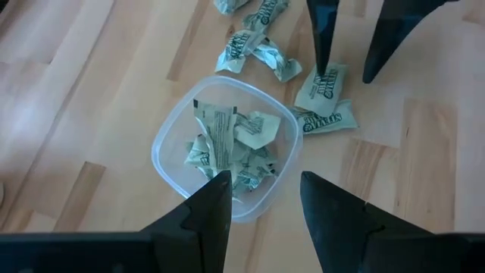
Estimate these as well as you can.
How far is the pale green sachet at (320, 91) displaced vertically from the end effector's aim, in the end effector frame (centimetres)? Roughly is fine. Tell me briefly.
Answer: Estimate: 2 cm up.
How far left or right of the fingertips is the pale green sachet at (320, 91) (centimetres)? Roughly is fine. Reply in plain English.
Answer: For the pale green sachet at (320, 91): 5 cm to the right.
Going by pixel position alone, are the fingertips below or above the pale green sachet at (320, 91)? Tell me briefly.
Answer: In the camera image, the fingertips are below the pale green sachet at (320, 91).
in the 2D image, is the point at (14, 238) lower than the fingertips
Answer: Yes.
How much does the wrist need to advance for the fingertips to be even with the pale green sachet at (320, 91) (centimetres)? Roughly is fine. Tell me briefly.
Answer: Approx. 11 cm.
